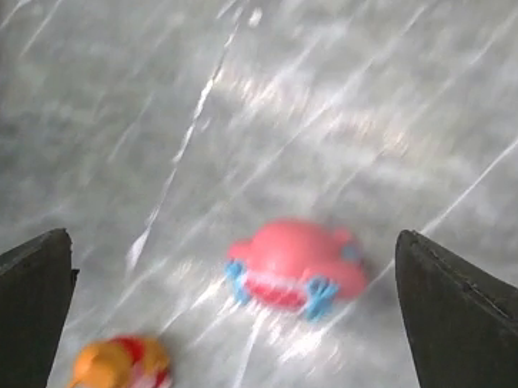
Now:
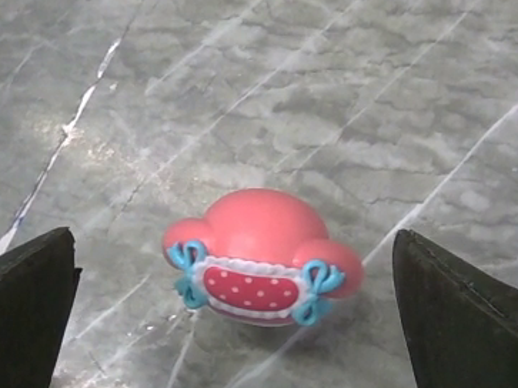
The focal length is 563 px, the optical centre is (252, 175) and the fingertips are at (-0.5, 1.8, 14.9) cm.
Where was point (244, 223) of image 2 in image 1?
[273, 247]
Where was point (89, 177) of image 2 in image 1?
[193, 194]
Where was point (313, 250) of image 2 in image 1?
[316, 269]
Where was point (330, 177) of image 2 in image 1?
[368, 193]
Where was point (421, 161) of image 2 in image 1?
[443, 178]
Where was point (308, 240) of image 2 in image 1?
[314, 261]
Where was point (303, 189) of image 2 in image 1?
[345, 204]
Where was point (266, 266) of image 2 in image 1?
[283, 280]
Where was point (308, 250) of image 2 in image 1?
[313, 269]
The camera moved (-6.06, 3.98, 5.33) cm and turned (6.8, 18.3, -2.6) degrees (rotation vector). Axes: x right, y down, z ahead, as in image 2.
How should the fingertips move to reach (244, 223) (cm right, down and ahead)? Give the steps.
In image 1: (273, 247)
Lens distortion: small
Without the rotation = (273, 247) rotated by (-6.8, -18.3, 2.6) degrees = (82, 318)
Shift in x = 82 - 244 = -162 px
Pixels from centre = 82 - 252 = -170 px
Depth = (focal length * move right - pixels from centre * move ahead) / shift = (563 * (-6.06) - (-170) * 5.33) / (-162) = (-3411.78 - (-906.1)) / (-162) = -2505.68 / (-162) = 15.5 cm
Right of the camera = (x - centre x) * depth / focal length = (244 - 252) * 15.5 / 563 = -0.2 cm
Down from the camera = (y - centre y) * depth / focal length = (223 - 175) * 15.5 / 563 = 1.3 cm
From the fingertips = (right, down, depth) - fingertips = (-0.2, 1.3, 15.5) - (-0.5, 1.8, 14.9) = (0.3, -0.5, 0.6) cm
If I closed now, would that point be between the fingertips? maybe
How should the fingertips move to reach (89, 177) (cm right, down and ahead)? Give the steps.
In image 1: (193, 194)
Lens distortion: small
Without the rotation = (193, 194) rotated by (-6.8, -18.3, 2.6) degrees = (-7, 260)
Shift in x = -7 - 89 = -96 px
Pixels from centre = -7 - 252 = -259 px
Depth = (focal length * move right - pixels from centre * move ahead) / shift = (563 * (-6.06) - (-259) * 5.33) / (-96) = (-3411.78 - (-1380.47)) / (-96) = -2031.31 / (-96) = 21.2 cm
Right of the camera = (x - centre x) * depth / focal length = (89 - 252) * 21.2 / 563 = -6.1 cm
Down from the camera = (y - centre y) * depth / focal length = (177 - 175) * 21.2 / 563 = 0.1 cm
From the fingertips = (right, down, depth) - fingertips = (-6.1, 0.1, 21.2) - (-0.5, 1.8, 14.9) = (-5.6, -1.7, 6.3) cm
If I closed now, would that point be between the fingertips? no
